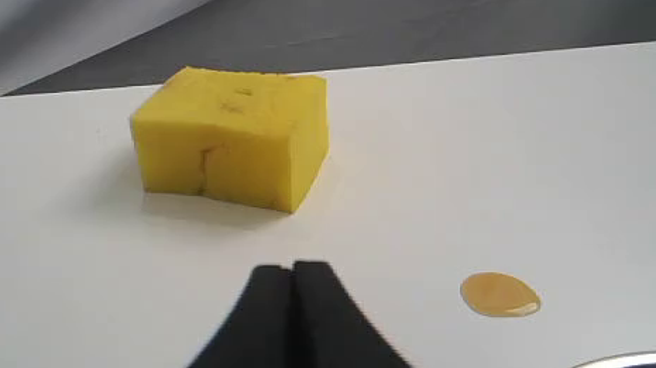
Does the sponge lie left or right of the jaws? Compared with the jaws, the sponge is off to the left.
Ignoring left-right and up-down, how far ahead of the fingers along the gripper's pointing direction is the sponge? Measured along the approach axis, the fingertips are short of the sponge by 0.342 m.
